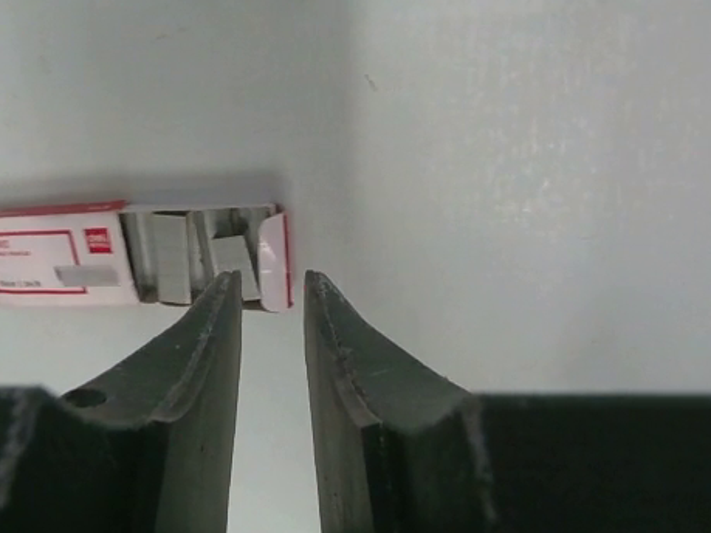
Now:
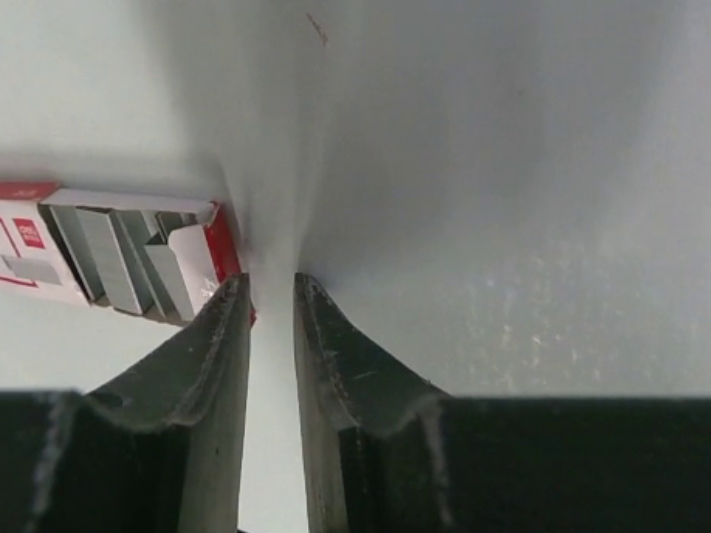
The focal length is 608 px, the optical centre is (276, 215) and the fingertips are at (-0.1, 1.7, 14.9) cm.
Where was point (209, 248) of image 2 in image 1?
[284, 234]
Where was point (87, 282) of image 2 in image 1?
[140, 283]
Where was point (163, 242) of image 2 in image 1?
[241, 232]
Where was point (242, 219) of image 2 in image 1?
[305, 213]
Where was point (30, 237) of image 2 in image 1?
[98, 245]
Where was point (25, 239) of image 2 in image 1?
[91, 247]
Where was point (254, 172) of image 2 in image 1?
[325, 176]
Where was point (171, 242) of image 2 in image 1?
[261, 229]
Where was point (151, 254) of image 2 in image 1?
[214, 248]
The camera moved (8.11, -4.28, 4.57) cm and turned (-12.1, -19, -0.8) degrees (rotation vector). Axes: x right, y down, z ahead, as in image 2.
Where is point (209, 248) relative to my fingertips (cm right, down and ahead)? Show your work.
Same point in image 1: (284, 234)
Lens distortion: small
Without the rotation = (284, 234) rotated by (12.1, 19, 0.8) degrees = (498, 102)
Parallax in x = 498 - 209 = 289 px
Pixels from centre = 498 - 276 = 222 px
Depth = (focal length * move right - pixels from centre * move ahead) / parallax = (608 * 8.11 - 222 * 4.57) / 289 = (4930.88 - 1014.54) / 289 = 3916.34 / 289 = 13.6 cm
Right of the camera = (x - centre x) * depth / focal length = (209 - 276) * 13.6 / 608 = -1.5 cm
Down from the camera = (y - centre y) * depth / focal length = (248 - 215) * 13.6 / 608 = 0.7 cm
From the fingertips = (right, down, depth) - fingertips = (-1.5, 0.7, 13.6) - (-0.1, 1.7, 14.9) = (-1.4, -1.0, -1.3) cm
Between the fingers? maybe
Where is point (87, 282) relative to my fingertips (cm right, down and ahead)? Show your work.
Same point in image 1: (140, 283)
Lens distortion: small
Without the rotation = (140, 283) rotated by (12.1, 19, 0.8) degrees = (345, 152)
Parallax in x = 345 - 87 = 258 px
Pixels from centre = 345 - 276 = 69 px
Depth = (focal length * move right - pixels from centre * move ahead) / parallax = (608 * 8.11 - 69 * 4.57) / 258 = (4930.88 - 315.33) / 258 = 4615.55 / 258 = 17.9 cm
Right of the camera = (x - centre x) * depth / focal length = (87 - 276) * 17.9 / 608 = -5.6 cm
Down from the camera = (y - centre y) * depth / focal length = (282 - 215) * 17.9 / 608 = 2.0 cm
From the fingertips = (right, down, depth) - fingertips = (-5.6, 2.0, 17.9) - (-0.1, 1.7, 14.9) = (-5.5, 0.3, 3.0) cm
Between the fingers? no
